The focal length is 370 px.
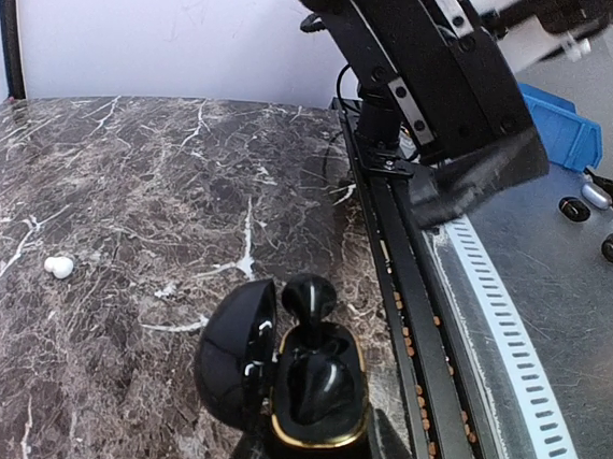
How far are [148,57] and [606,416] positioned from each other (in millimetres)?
856

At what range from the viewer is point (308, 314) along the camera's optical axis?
0.10 meters

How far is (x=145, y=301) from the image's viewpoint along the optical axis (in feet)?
0.84

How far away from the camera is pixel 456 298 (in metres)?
0.29

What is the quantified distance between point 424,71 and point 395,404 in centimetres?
19.5

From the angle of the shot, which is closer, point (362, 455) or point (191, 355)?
point (362, 455)

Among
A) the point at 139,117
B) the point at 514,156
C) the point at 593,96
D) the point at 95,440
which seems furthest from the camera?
the point at 593,96

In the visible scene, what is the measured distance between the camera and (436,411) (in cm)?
21.2

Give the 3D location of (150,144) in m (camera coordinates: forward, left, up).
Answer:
(0.455, 0.209, 0.113)

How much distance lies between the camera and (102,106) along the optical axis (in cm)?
55.7

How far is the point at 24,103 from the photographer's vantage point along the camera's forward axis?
0.56m

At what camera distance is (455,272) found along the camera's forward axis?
0.32 meters

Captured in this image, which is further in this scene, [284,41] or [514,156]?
[284,41]

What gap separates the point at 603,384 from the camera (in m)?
0.23

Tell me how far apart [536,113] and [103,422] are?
2.468 ft

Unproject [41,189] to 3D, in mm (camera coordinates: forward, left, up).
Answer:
(346, 303, 46)

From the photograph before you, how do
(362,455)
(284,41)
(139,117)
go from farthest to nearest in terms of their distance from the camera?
(284,41) > (139,117) > (362,455)

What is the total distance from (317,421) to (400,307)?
23.5 cm

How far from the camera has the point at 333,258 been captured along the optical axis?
32.1 cm

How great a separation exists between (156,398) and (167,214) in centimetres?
19.1

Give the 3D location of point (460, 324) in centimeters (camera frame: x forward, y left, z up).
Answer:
(27.1, -12.3, -7.6)

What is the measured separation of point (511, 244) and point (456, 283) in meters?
0.12

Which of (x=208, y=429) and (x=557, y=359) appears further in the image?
(x=557, y=359)
